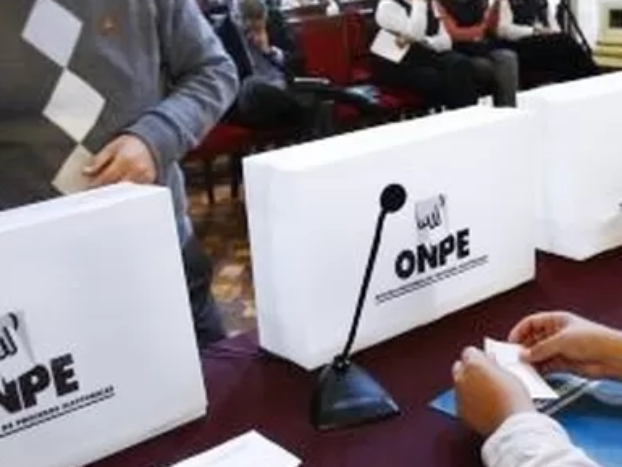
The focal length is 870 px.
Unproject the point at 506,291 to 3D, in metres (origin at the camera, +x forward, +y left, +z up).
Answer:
(1.21, -0.27, -0.08)

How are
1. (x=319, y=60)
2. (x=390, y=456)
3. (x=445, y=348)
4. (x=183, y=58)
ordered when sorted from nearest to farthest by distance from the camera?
(x=390, y=456)
(x=445, y=348)
(x=183, y=58)
(x=319, y=60)

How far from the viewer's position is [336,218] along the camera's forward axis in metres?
1.01

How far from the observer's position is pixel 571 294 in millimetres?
1183

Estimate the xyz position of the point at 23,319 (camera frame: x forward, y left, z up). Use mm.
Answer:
(873, 268, -78)

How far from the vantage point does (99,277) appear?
2.97ft

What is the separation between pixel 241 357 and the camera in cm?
112

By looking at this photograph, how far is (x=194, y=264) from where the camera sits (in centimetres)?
133

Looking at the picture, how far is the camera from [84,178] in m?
1.18

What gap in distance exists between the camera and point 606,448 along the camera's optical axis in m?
0.84

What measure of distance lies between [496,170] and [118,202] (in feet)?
1.66

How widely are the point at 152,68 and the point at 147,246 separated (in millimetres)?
456

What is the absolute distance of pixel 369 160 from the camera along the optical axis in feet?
3.34

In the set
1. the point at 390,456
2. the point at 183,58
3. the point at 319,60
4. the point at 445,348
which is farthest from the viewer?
the point at 319,60

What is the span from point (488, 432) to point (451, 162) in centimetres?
37

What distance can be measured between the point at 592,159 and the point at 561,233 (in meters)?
0.12

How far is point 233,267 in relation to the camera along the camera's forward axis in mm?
3534

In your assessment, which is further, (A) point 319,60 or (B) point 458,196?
(A) point 319,60

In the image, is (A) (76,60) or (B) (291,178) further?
(A) (76,60)

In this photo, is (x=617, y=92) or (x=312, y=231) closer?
(x=312, y=231)

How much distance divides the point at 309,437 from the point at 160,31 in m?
0.69

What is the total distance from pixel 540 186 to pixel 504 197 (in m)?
0.15

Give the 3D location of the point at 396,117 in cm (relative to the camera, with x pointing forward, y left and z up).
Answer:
(459, -46, 62)
